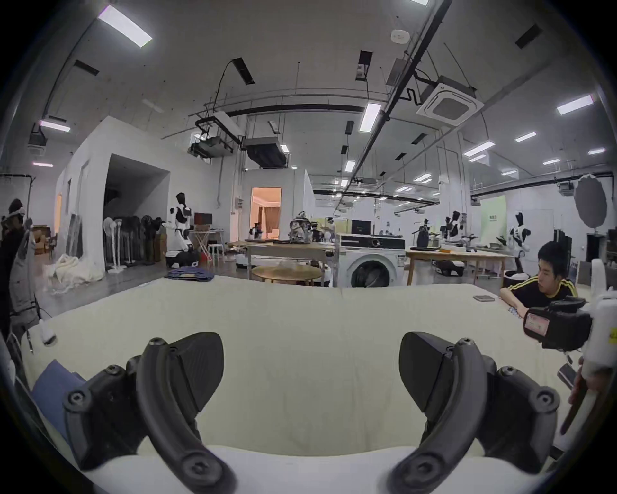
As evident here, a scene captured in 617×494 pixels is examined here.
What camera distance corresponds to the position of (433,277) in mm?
3996

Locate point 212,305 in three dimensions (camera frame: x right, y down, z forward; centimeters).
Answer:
(-37.5, 22.7, 63.3)

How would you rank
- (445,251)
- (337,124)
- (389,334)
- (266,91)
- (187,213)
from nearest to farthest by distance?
(389,334)
(445,251)
(187,213)
(266,91)
(337,124)

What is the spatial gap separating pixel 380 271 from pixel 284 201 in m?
5.487

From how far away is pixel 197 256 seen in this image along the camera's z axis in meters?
3.379

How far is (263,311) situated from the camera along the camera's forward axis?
0.657 m

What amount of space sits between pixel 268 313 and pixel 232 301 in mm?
182

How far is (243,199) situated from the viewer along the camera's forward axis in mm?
6510

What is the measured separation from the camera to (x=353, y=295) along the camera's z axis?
2.946 feet

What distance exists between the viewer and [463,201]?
16.507 ft

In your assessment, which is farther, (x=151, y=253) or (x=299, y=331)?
(x=151, y=253)

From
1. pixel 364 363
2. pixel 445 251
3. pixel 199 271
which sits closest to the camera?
pixel 364 363

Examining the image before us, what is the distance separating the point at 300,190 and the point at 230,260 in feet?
11.756

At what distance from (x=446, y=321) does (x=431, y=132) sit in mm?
8332

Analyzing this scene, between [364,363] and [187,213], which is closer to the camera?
[364,363]

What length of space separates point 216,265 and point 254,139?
3848 millimetres

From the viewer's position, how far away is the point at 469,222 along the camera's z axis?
497.3cm

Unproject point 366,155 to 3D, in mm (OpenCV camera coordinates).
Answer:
(2113, -3370, 5998)

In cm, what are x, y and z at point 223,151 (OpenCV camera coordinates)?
(-284.8, -321.4, 516.6)

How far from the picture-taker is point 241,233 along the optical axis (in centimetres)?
657.1

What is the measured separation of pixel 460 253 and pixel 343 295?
149.3 cm

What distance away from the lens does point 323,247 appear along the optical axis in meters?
1.597

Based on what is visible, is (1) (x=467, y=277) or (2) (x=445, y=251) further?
(1) (x=467, y=277)
